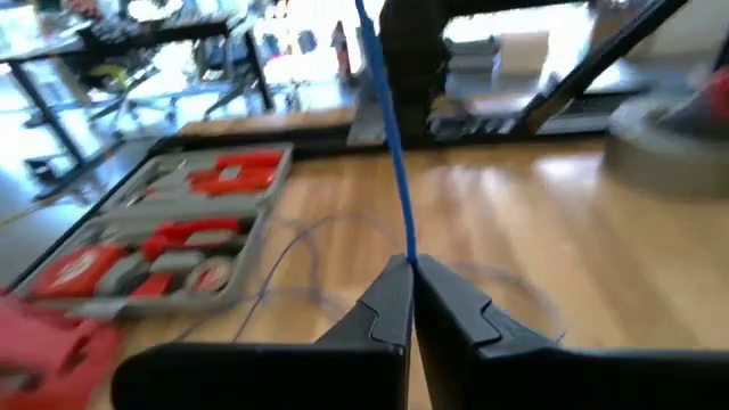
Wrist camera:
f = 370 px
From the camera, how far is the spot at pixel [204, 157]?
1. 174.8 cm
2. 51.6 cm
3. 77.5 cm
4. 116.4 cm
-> 2
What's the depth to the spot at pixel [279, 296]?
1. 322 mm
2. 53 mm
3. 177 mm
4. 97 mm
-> 1
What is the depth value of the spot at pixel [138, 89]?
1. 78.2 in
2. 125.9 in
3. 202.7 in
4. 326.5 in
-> 2
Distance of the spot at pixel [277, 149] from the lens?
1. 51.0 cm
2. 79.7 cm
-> 1
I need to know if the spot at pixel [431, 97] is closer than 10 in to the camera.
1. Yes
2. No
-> 2
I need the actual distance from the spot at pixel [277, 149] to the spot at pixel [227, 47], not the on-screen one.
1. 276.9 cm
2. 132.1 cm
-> 1
